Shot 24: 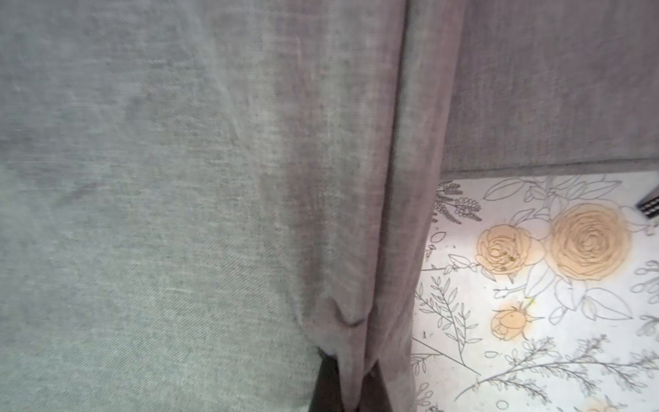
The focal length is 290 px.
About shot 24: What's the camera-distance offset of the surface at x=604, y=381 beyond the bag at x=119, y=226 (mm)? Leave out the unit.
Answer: 50
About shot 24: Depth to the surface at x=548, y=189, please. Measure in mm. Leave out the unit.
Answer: 140
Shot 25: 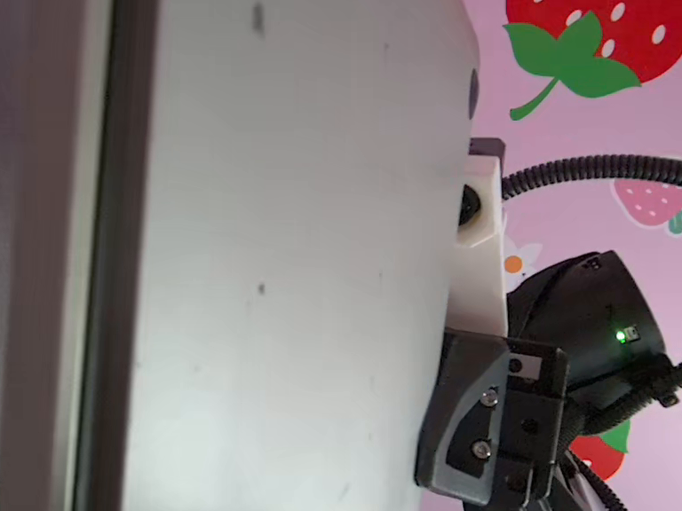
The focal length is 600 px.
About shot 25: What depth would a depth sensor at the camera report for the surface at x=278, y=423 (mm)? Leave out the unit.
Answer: 93
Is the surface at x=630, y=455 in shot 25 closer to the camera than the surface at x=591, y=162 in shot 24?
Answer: no
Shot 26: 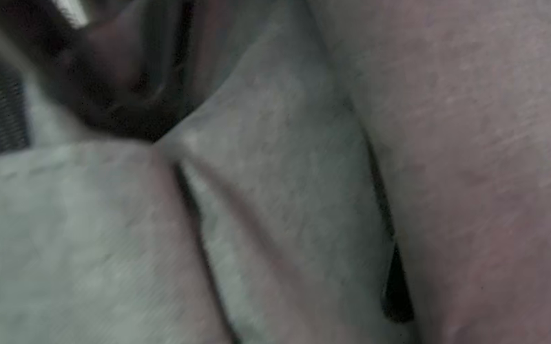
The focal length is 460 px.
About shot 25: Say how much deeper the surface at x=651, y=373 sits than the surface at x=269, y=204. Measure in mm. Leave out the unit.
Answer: 259
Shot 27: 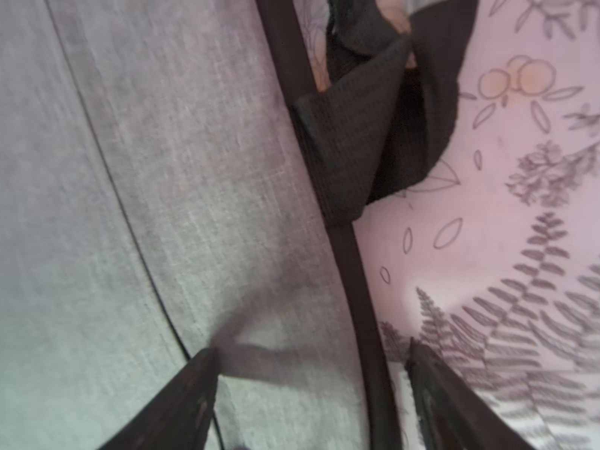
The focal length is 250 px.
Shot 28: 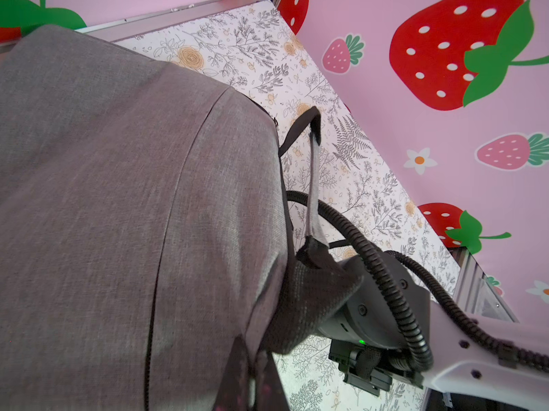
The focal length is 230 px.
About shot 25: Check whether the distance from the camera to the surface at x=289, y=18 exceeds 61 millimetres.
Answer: yes
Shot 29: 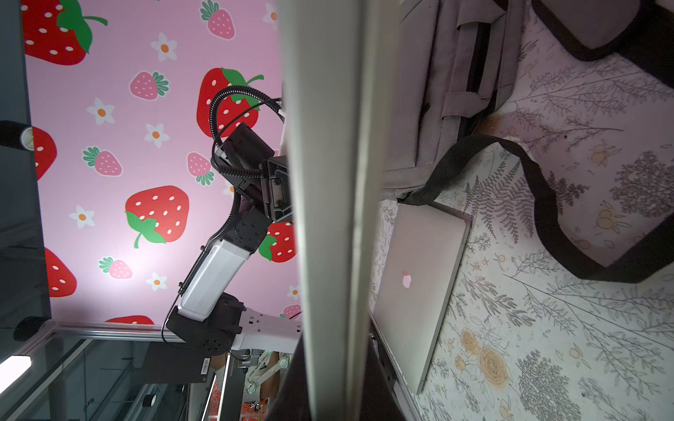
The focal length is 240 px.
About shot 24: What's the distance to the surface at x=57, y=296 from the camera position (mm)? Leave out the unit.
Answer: 103
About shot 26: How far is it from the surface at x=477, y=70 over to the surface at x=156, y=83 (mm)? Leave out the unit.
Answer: 71
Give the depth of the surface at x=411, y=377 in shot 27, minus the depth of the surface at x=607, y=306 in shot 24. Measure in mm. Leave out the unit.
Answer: -44
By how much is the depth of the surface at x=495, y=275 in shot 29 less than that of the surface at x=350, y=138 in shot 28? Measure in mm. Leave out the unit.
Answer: 184
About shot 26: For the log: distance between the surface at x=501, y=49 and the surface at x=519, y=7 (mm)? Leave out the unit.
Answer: 13
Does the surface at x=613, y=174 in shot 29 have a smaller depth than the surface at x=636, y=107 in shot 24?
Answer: no
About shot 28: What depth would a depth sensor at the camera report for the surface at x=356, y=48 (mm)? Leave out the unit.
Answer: 524
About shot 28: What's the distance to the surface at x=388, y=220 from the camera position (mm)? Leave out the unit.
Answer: 485
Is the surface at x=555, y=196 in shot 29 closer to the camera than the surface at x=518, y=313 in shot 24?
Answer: no
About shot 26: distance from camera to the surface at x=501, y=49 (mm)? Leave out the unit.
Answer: 109
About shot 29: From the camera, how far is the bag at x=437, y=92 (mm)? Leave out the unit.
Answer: 401
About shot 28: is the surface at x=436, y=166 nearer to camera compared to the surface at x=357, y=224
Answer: no
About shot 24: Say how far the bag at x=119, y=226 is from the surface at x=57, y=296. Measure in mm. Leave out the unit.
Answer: 35
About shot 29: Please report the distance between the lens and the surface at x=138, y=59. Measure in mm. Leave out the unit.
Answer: 618
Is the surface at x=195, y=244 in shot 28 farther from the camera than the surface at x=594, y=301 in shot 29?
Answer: no
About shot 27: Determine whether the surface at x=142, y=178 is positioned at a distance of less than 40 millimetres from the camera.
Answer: no
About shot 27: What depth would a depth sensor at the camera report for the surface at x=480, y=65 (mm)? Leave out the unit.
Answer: 76
